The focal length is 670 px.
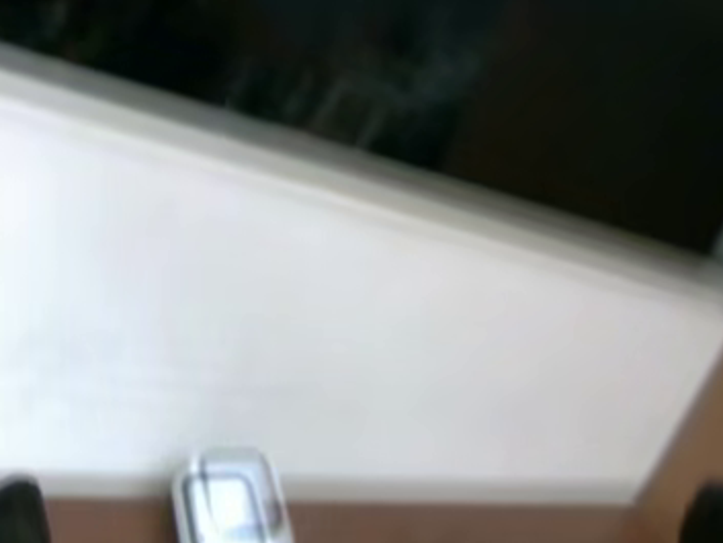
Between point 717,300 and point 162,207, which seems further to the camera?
point 717,300

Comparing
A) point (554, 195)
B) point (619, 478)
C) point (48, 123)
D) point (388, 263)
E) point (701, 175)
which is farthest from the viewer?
point (619, 478)

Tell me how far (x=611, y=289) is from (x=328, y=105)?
0.45 m

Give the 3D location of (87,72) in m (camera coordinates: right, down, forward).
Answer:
(-0.228, -0.165, 0.553)

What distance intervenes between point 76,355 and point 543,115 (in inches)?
22.43

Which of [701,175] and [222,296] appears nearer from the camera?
[222,296]

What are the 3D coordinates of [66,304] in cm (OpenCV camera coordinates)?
(-25.4, 2.8, 57.1)

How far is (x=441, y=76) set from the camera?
28.30 inches

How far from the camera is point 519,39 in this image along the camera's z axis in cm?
73.7

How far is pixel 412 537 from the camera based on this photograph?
80.2cm

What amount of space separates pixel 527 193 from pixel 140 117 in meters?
0.47

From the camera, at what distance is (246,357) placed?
0.67 meters

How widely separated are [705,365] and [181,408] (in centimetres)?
79.9

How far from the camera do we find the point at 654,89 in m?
0.83

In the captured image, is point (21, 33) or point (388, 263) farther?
point (388, 263)

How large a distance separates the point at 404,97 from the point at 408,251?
0.540ft

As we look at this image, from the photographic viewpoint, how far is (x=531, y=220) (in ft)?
2.59

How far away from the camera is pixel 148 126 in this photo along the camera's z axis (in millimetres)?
549

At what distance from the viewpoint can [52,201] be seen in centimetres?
53.4

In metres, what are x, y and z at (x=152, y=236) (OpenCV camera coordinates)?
(-0.182, -0.030, 0.580)

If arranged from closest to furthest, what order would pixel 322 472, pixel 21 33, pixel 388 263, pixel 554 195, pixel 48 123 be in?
pixel 48 123, pixel 21 33, pixel 388 263, pixel 322 472, pixel 554 195

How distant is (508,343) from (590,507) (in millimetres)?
405

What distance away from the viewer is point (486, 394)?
0.84 meters
